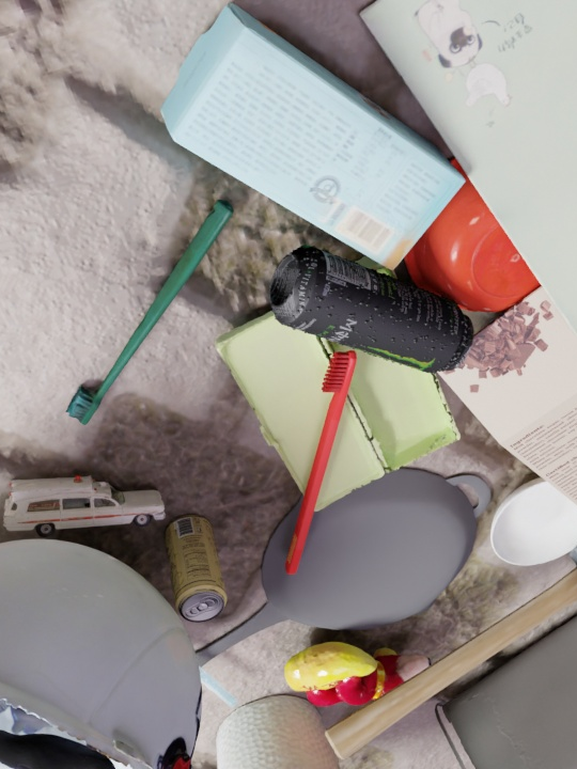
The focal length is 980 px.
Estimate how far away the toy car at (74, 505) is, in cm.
71.4
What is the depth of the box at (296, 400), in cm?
71.9
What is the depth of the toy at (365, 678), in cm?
89.8
